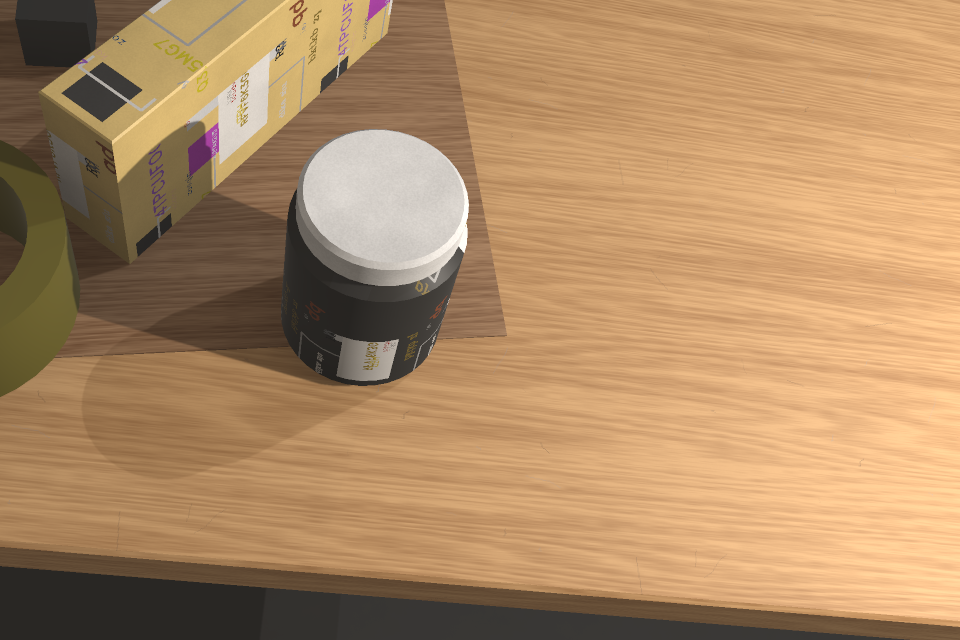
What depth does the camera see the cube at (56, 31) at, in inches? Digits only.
20.3
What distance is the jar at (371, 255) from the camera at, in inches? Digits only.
15.8
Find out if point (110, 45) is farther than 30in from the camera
Nope.
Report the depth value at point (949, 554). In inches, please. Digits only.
19.6
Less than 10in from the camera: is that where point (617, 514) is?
Nope.
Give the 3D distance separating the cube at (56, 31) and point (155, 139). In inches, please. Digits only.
4.5
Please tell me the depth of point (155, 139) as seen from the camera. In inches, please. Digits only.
17.5
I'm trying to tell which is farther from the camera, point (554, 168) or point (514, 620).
point (514, 620)
